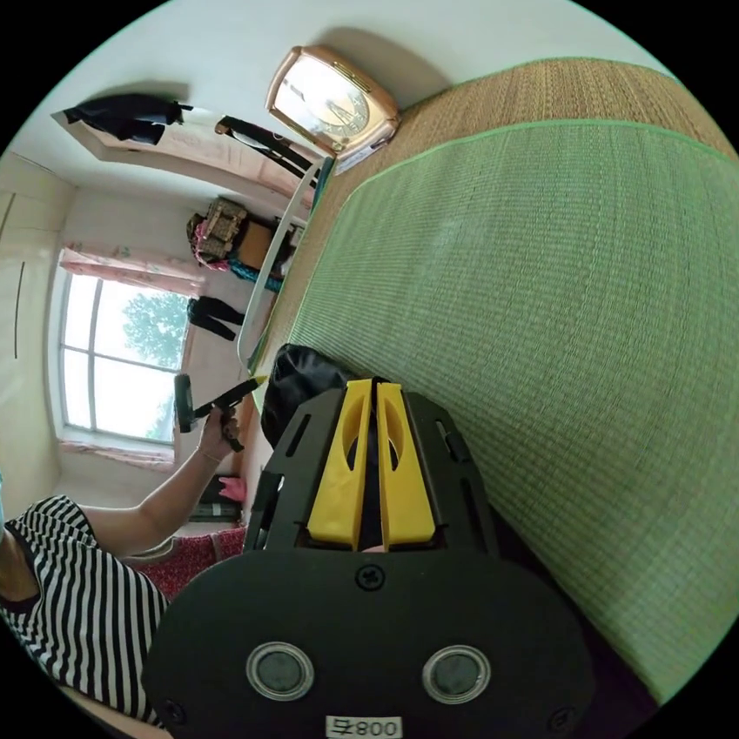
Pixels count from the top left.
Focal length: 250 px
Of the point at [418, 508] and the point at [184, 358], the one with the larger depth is the point at [184, 358].
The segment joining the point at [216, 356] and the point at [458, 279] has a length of 3.89 meters.
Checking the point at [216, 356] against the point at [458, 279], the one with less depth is the point at [458, 279].
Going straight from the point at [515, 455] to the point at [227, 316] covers 3.72 meters.
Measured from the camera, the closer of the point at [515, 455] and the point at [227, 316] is the point at [515, 455].
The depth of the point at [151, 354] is 2.84 meters.
